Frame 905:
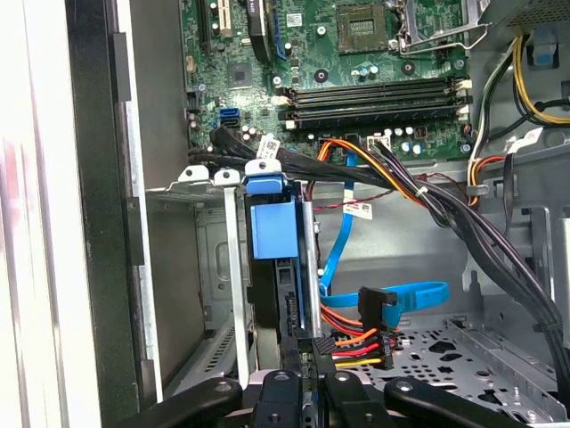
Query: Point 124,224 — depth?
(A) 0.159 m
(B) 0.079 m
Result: A
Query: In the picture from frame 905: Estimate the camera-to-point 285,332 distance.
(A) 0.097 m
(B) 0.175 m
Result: B
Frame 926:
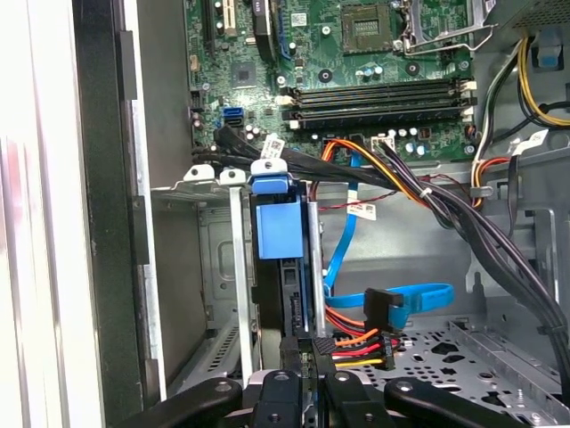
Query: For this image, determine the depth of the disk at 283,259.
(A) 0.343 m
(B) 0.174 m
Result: B
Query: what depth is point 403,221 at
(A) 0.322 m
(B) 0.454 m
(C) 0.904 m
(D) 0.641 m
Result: A
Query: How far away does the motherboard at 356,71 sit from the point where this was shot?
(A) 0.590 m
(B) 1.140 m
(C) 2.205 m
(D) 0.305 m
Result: D
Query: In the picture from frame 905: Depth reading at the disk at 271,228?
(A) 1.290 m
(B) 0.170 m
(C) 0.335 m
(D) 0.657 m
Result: B
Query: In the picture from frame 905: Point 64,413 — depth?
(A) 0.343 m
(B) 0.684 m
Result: A
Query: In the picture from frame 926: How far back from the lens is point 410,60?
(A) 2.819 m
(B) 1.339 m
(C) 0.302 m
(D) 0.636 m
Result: C
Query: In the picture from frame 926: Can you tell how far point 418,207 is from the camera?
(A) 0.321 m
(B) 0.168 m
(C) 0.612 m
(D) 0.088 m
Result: A
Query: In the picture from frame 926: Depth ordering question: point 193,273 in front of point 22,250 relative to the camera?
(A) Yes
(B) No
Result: A
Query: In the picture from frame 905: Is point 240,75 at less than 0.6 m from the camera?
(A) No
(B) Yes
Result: B
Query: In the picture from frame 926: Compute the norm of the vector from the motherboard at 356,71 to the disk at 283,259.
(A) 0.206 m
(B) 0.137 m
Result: A
